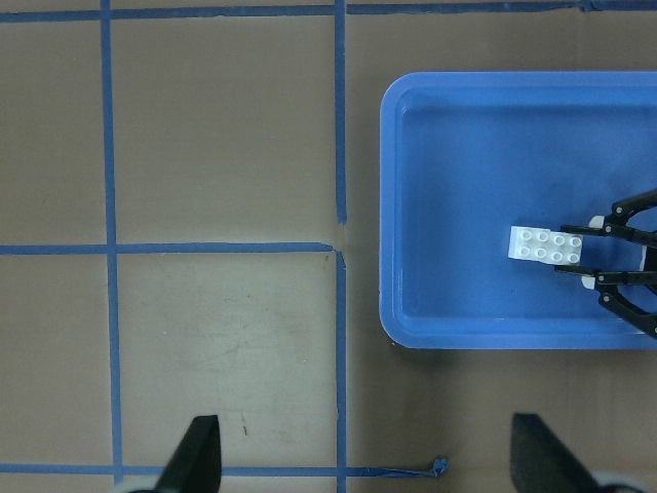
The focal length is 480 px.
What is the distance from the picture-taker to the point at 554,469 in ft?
0.383

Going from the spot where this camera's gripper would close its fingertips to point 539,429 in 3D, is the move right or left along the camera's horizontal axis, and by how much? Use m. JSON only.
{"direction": "right", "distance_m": 0.045}

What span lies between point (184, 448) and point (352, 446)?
1.370ft

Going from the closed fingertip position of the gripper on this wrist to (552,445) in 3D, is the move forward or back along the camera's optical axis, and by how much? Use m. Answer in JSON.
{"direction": "back", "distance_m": 0.037}

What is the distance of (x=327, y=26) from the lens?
48.0 centimetres

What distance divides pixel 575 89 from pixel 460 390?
12.50 inches

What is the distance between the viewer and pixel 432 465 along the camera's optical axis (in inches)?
19.80

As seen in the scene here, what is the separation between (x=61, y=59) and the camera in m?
0.489

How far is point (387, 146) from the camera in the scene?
454 mm

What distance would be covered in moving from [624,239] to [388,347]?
245mm

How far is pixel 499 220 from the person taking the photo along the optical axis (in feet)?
1.595

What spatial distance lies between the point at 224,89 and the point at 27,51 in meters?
0.209

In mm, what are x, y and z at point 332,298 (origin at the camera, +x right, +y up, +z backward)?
(1, -52, -496)

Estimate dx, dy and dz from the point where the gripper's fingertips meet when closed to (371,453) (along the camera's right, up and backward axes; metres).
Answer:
(0.030, -0.159, -0.344)

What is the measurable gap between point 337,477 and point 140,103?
1.451 feet

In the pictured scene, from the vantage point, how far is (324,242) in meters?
0.493

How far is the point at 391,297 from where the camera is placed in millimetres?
463

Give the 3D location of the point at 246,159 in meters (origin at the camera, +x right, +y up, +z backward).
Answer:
(-0.087, 0.091, -0.490)

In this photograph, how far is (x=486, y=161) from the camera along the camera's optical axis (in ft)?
1.584

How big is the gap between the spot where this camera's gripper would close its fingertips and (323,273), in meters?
0.336

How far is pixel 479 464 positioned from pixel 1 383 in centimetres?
51.8

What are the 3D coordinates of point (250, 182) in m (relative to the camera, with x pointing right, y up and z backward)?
(-0.083, 0.068, -0.491)
